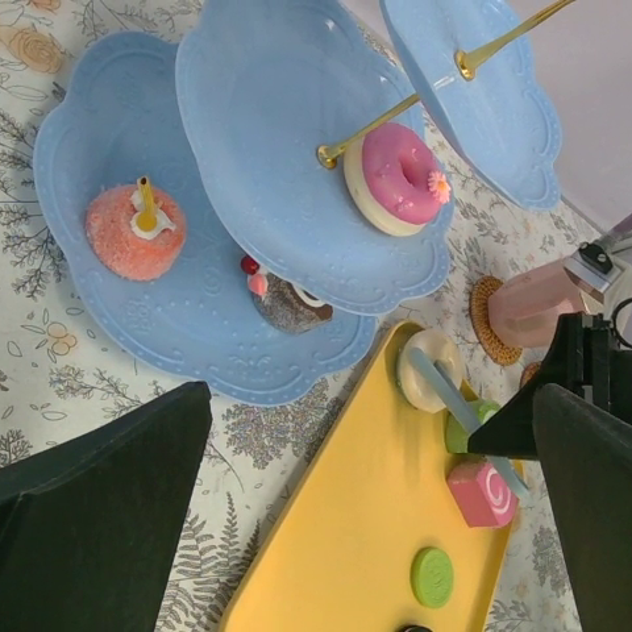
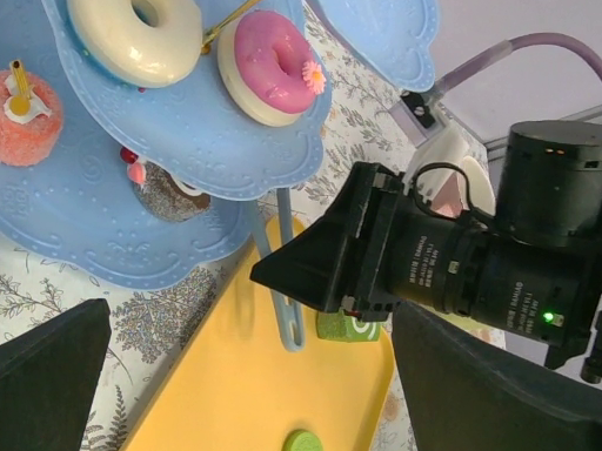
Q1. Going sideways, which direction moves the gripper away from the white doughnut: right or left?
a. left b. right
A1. b.

